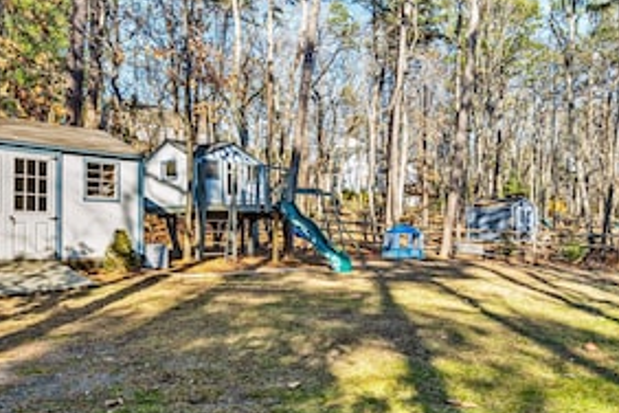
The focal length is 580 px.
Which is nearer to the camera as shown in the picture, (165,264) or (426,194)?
(165,264)

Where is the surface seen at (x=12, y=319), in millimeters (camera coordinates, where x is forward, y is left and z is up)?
(8841, 4063, -1638)

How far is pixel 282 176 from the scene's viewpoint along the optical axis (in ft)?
68.9

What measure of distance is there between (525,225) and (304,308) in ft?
79.3

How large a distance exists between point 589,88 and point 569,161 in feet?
22.9

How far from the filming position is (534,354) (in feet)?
20.2

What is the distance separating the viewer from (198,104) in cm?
1694

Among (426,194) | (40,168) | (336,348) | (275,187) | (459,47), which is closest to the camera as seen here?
(336,348)

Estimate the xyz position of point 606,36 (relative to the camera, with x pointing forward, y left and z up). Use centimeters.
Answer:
(3101, -1693, 960)

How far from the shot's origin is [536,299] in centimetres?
1018

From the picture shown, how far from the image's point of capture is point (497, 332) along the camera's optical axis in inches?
289

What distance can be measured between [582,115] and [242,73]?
30.3m

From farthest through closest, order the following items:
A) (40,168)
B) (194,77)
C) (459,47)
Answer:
(459,47), (194,77), (40,168)

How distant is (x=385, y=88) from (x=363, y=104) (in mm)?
3212

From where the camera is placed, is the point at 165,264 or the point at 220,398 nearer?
the point at 220,398

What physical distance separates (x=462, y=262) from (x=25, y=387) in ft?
49.7

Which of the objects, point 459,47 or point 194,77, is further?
point 459,47

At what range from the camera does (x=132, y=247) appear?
15.3 m

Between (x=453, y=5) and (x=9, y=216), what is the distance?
23850 millimetres

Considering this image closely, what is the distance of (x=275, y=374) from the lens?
5608 mm

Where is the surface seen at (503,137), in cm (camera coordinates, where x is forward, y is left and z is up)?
(4658, -1642, 569)

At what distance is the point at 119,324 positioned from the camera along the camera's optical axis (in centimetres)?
842

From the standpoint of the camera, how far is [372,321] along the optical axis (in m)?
8.09
